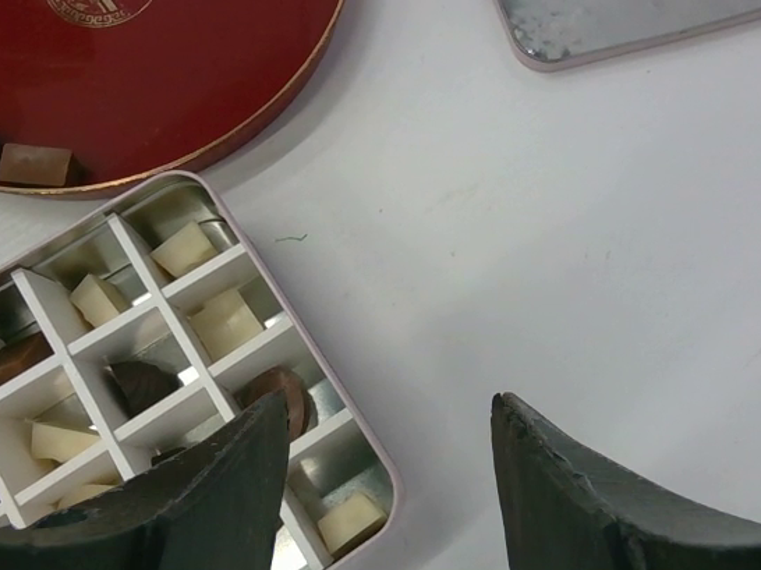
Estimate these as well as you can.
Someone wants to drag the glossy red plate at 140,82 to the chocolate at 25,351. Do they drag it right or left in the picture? left
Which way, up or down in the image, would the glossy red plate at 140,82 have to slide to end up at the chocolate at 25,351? down
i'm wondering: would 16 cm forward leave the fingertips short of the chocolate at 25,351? no
